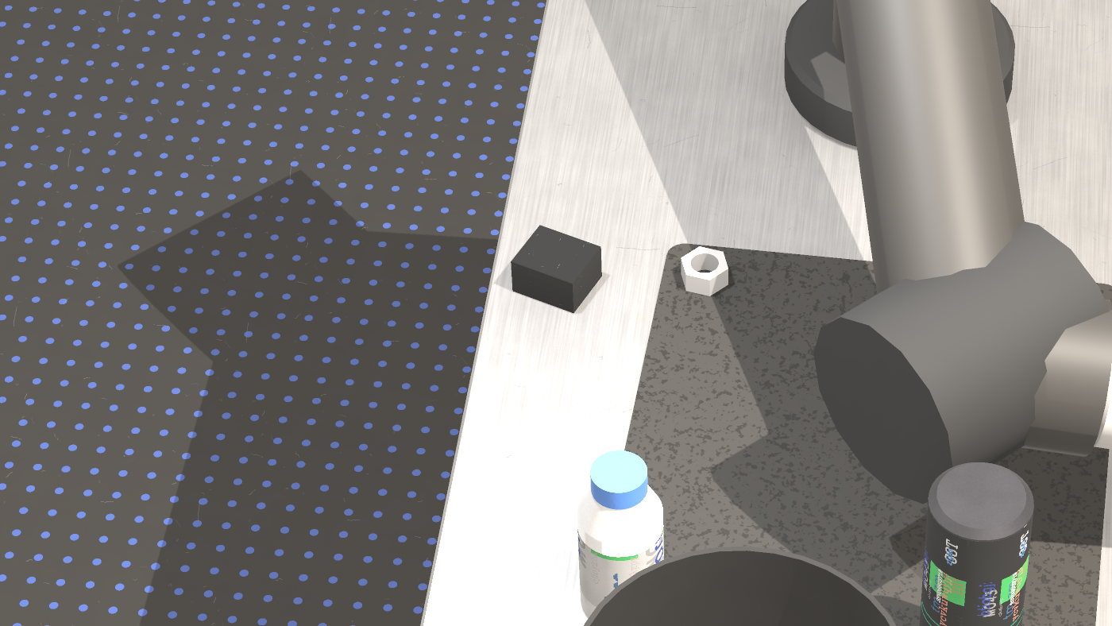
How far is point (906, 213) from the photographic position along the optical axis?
1749mm

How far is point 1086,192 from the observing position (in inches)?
79.75

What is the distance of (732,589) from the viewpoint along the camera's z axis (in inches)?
67.90

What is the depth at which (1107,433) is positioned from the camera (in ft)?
5.697

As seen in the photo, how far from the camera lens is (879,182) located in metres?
1.768

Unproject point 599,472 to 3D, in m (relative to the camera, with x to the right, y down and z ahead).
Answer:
(0.023, 0.083, 1.736)

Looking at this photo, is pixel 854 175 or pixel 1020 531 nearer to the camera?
pixel 1020 531

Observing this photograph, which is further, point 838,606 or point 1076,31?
point 1076,31

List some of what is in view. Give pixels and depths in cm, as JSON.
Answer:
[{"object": "bottle", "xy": [616, 526], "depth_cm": 173.9}, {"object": "block", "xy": [556, 268], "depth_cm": 195.7}]

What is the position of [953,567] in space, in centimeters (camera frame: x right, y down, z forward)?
(20.1, 12.9, 167.9)

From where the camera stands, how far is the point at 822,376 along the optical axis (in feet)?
5.811

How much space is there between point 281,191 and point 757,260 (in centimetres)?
125.0

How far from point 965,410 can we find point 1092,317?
0.093m

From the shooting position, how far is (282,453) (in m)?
2.937

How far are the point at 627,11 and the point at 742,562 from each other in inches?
21.97

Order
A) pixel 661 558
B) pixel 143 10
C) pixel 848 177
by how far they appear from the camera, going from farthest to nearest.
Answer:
pixel 143 10 → pixel 848 177 → pixel 661 558

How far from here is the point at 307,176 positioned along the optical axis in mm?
3192

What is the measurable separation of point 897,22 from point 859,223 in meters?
0.255
